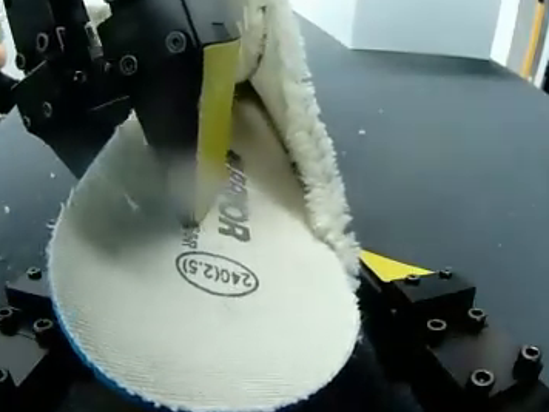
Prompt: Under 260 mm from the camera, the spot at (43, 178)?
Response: Yep

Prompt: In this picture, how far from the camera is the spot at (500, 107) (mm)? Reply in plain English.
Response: From the lens, the spot at (500, 107) is about 288 mm away.

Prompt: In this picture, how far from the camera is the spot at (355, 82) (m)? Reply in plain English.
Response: The spot at (355, 82) has a depth from the camera of 0.292 m.

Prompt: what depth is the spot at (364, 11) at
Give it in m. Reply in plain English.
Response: In camera coordinates, the spot at (364, 11) has a depth of 0.343 m.

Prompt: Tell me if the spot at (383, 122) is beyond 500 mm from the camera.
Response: Nope

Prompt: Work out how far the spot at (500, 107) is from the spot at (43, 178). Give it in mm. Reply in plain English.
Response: Going straight from the spot at (500, 107) to the spot at (43, 178) covers 420 mm.

